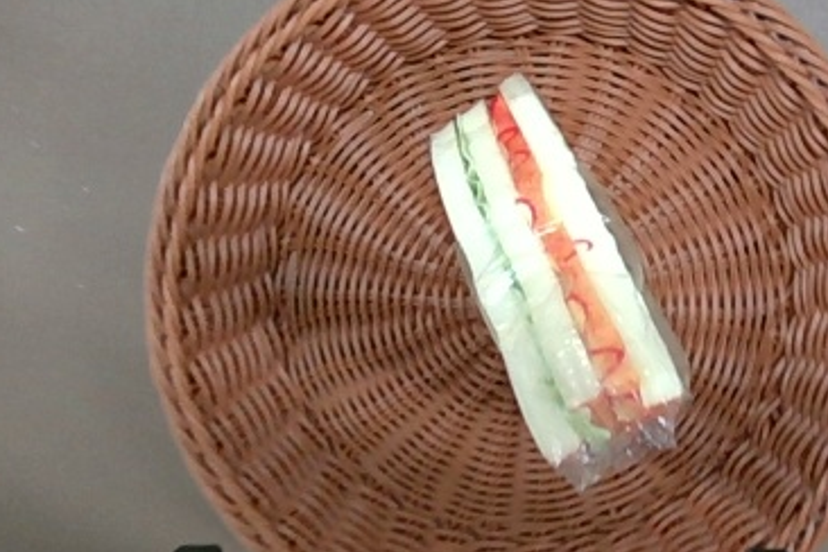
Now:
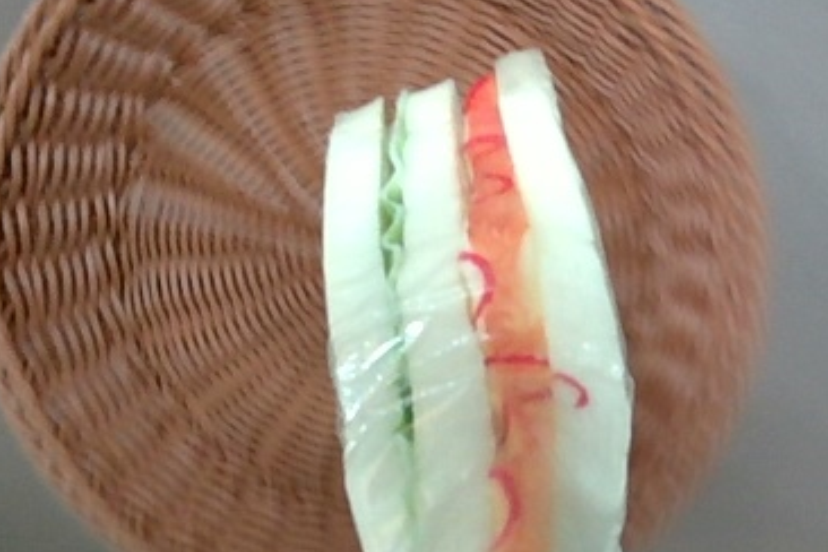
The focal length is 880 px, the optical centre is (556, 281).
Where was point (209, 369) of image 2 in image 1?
[377, 425]
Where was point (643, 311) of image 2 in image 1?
[785, 318]
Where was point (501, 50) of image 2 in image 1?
[621, 90]
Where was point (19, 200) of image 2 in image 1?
[194, 294]
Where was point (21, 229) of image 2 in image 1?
[199, 320]
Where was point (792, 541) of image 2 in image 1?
out of view
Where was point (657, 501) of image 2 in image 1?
out of view
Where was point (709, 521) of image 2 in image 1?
out of view
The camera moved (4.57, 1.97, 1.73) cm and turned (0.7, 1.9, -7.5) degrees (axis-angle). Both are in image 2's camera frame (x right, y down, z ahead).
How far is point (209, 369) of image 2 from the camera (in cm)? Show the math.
Same point in image 1: (377, 425)
Lens distortion: small
Corrected for the turn = (377, 425) rotated by (-0.7, -1.9, 7.5) degrees = (328, 410)
Shift in x = 328 − 209 = 119 px
Pixels from centre = 328 − 556 = -228 px
Depth = (focal length × move right − pixels from centre × move ahead) / shift = (880 × 4.57 − (-228) × 1.73) / 119 = (4021.6 − (-394.44)) / 119 = 4416.04 / 119 = 37.1 cm
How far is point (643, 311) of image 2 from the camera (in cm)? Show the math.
Same point in image 1: (785, 318)
Lens distortion: small
Corrected for the turn = (785, 318) rotated by (-0.7, -1.9, 7.5) degrees = (747, 356)
Shift in x = 747 − 643 = 104 px
Pixels from centre = 747 − 556 = 191 px
Depth = (focal length × move right − pixels from centre × move ahead) / shift = (880 × 4.57 − 191 × 1.73) / 104 = (4021.6 − 330.43) / 104 = 3691.17 / 104 = 35.5 cm
